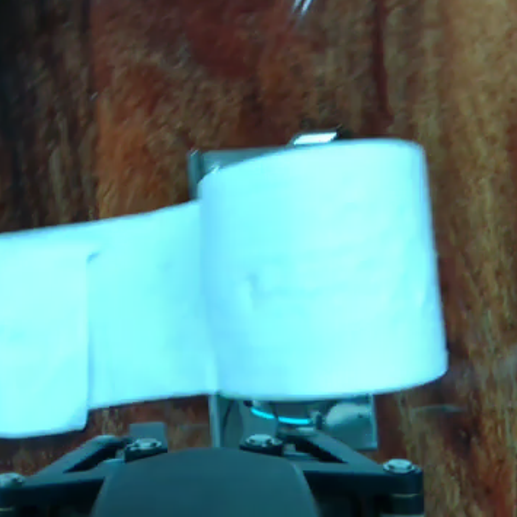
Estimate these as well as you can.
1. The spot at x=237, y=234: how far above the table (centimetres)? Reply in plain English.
It's 9.7 cm up.
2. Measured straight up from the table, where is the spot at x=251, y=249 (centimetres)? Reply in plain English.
Its height is 10.1 cm.
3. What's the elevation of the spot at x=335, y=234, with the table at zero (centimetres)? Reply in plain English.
Its height is 11.6 cm.
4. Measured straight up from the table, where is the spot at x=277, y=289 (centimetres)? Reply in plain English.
Its height is 10.7 cm.
